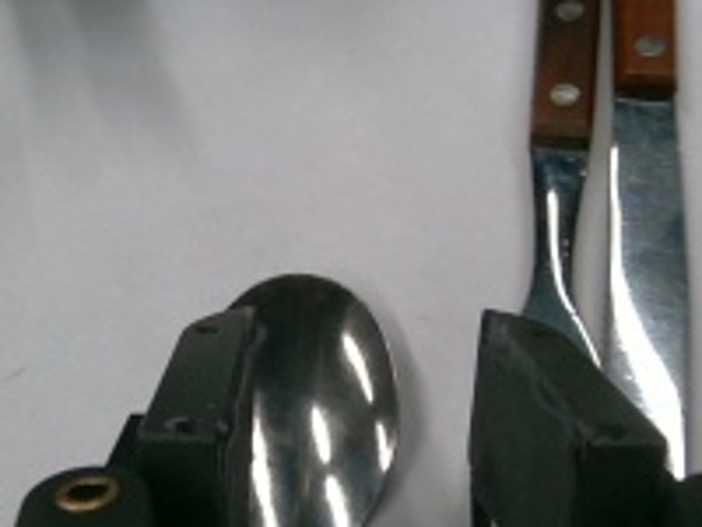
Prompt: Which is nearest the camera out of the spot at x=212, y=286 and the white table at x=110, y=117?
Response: the spot at x=212, y=286

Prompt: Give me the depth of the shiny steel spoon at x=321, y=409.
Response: approx. 12.4 centimeters

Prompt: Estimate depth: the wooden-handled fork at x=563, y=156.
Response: approx. 16.8 centimeters

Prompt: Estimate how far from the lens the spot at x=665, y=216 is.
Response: approx. 15.8 centimeters

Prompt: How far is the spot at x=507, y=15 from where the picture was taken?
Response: approx. 20.3 centimeters

